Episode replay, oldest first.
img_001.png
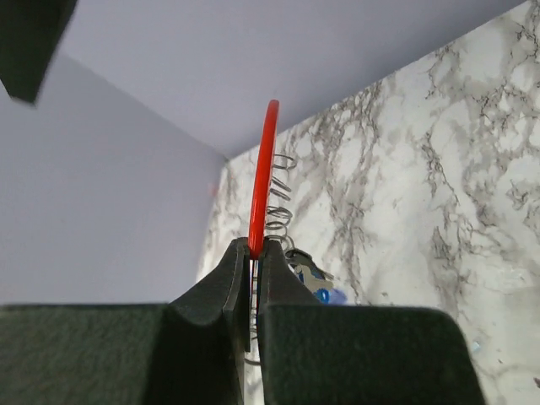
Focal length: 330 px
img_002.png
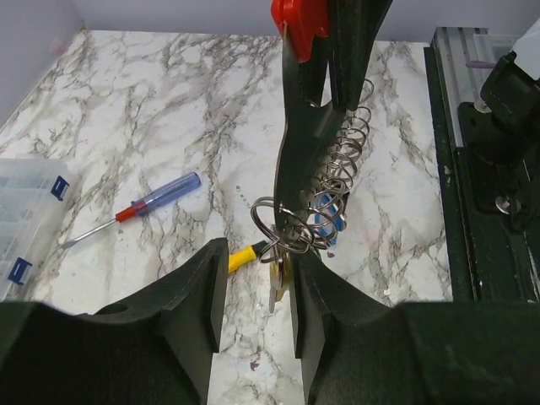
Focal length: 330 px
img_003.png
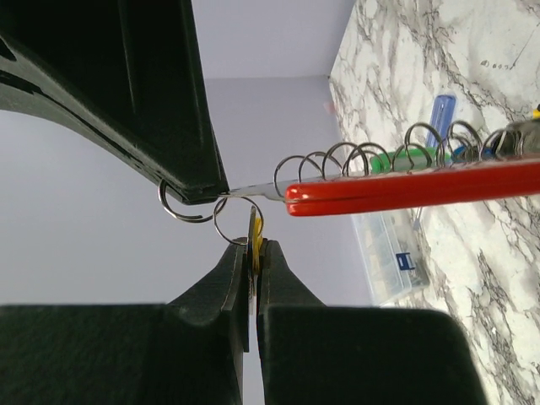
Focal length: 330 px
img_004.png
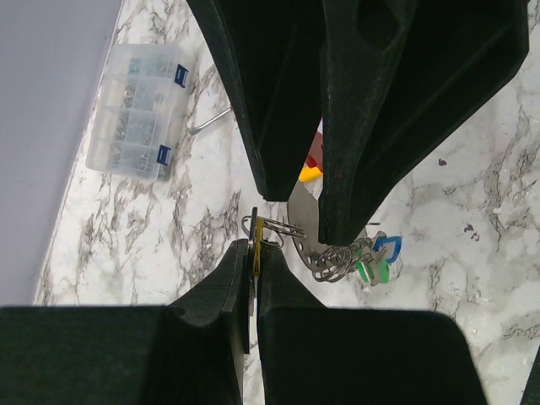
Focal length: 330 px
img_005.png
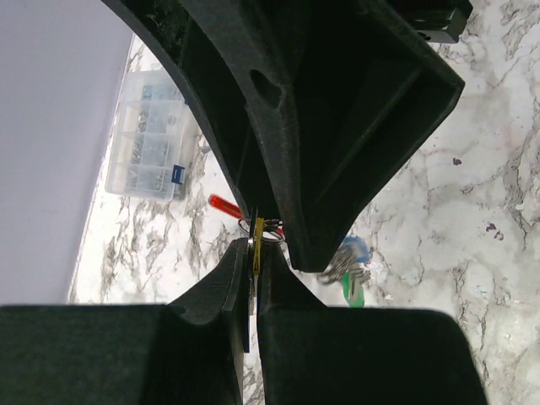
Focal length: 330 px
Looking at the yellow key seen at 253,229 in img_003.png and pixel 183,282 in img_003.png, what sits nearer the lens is the yellow key seen at 253,229 in img_003.png.
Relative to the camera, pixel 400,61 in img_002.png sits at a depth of fifty-nine centimetres.
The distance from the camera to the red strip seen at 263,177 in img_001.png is fourteen centimetres.
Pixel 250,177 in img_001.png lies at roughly seventy-three centimetres from the camera.
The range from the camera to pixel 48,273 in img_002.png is forty-one centimetres.
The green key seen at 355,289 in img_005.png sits forty centimetres from the camera.
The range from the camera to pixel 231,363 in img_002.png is thirty-five centimetres.
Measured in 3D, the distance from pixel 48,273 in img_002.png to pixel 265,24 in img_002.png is fifty-seven centimetres.
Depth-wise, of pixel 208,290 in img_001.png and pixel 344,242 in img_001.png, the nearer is pixel 208,290 in img_001.png.
